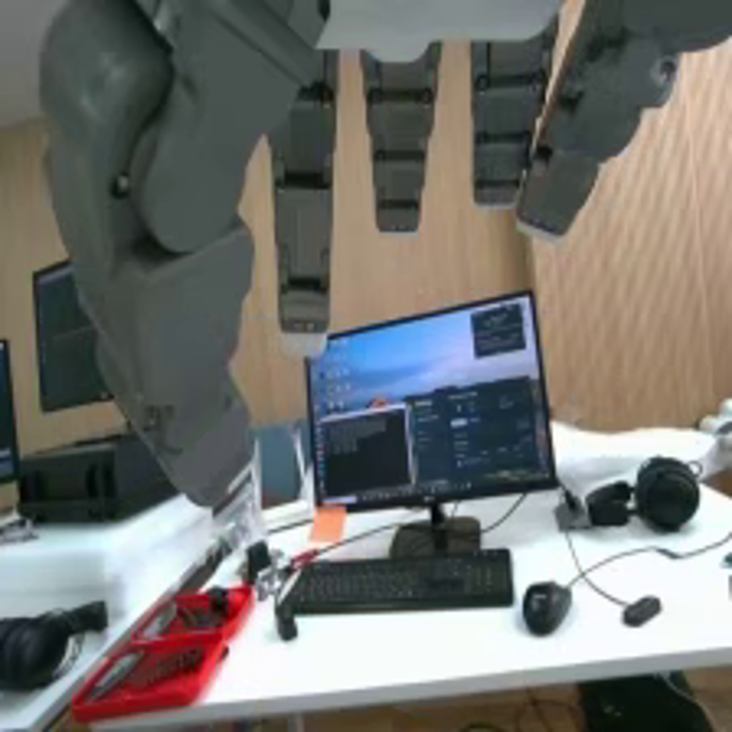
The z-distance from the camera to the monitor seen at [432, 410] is 102.6 cm.
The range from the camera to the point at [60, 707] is 76.0 cm.
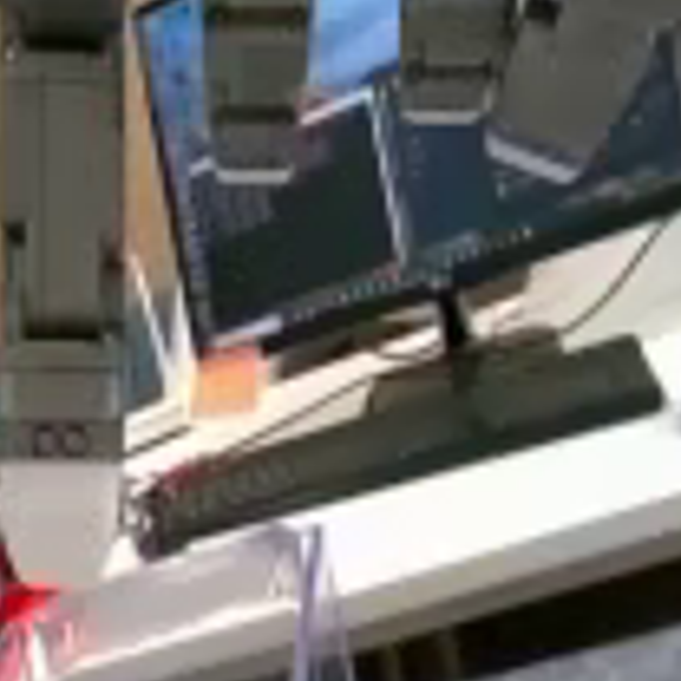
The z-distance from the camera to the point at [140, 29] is 102.7 cm.
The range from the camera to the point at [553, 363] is 87.4 cm.
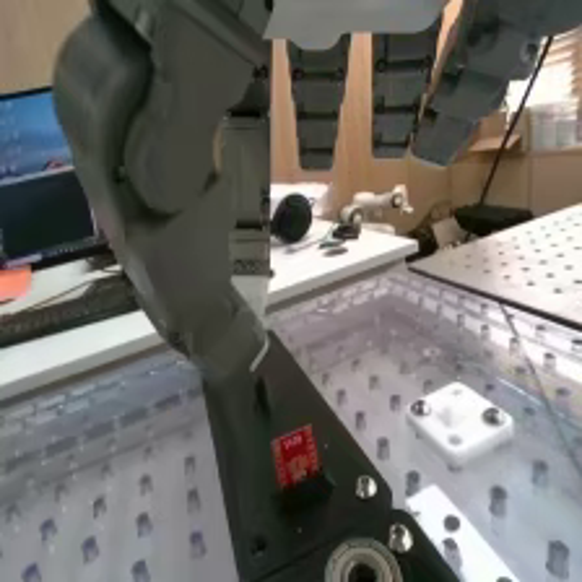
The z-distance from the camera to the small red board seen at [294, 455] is 16.3 cm.
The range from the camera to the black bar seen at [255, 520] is 15.6 cm.
